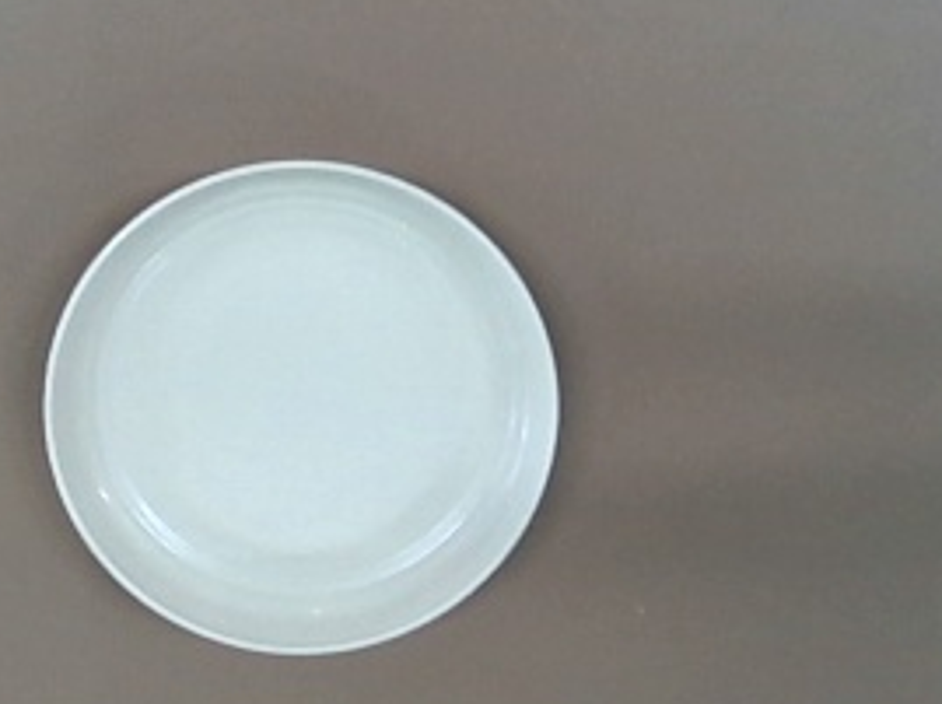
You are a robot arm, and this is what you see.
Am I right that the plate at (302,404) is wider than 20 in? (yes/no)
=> no
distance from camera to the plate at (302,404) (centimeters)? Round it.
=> Approximately 54 cm.
